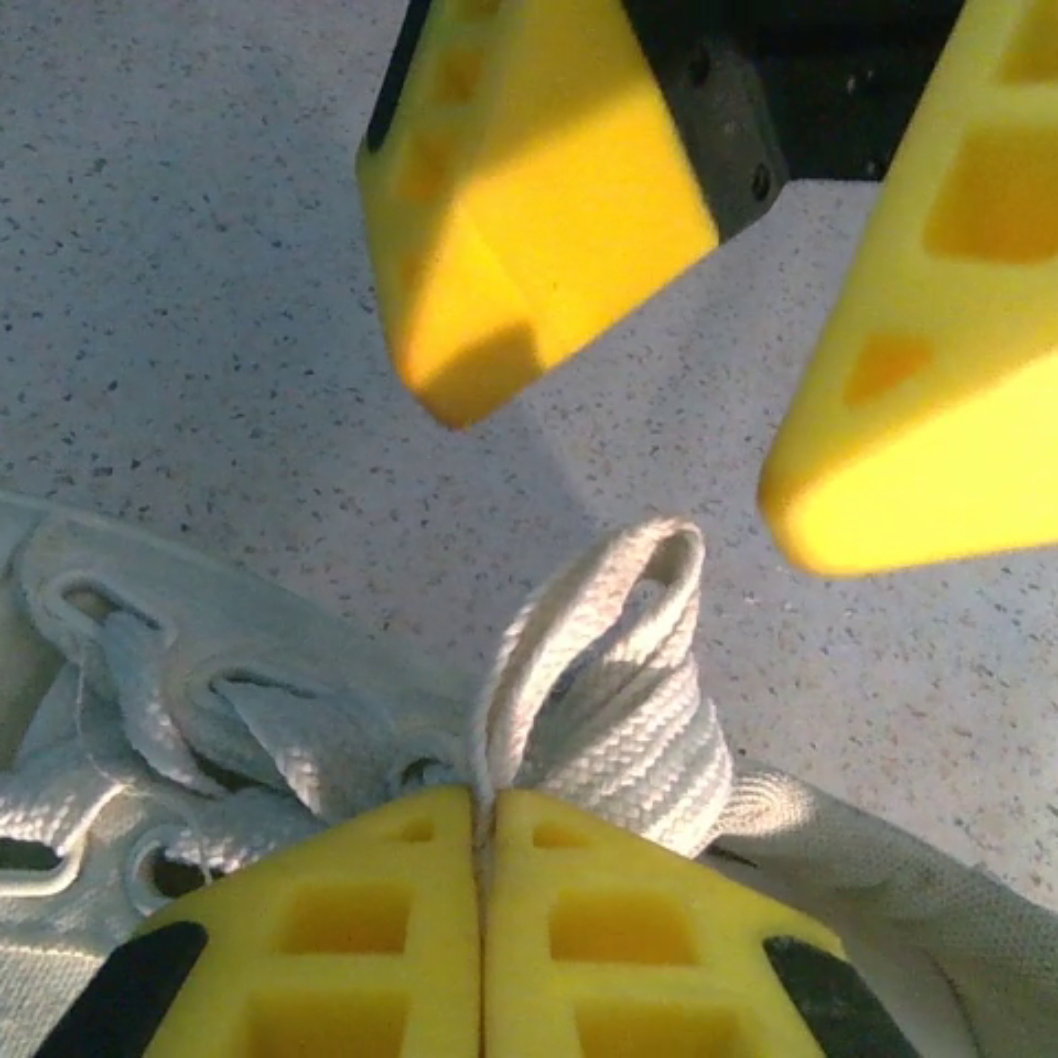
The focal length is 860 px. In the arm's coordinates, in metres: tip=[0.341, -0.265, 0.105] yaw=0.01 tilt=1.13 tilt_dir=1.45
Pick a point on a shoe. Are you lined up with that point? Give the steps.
Shoe: pixel (78, 717)
Spot straight below the gripper: (354, 980)
Error right in the image ≈ -0.051 m
Error up in the image ≈ 0.022 m
Image right, in the arm's axes = (cos(yaw), sin(yaw)) = (cos(0.01), sin(0.01)) = (1.000, 0.010)
Image up, in the arm's axes = (-sin(yaw), cos(yaw)) = (-0.010, 1.000)
Move = error right * image right + error up * image up = -0.051 * (1.000, 0.010) + 0.022 * (-0.010, 1.000) = (-0.051, 0.021) m
New position = tip + move = (0.341, -0.265) + (-0.051, 0.021) = (0.290, -0.244) m
Length of the move = sqrt((-0.051)^2 + 0.021^2) = 0.055 m
Lined up (within 0.02 m)? 0.055 >= 0.02, so no
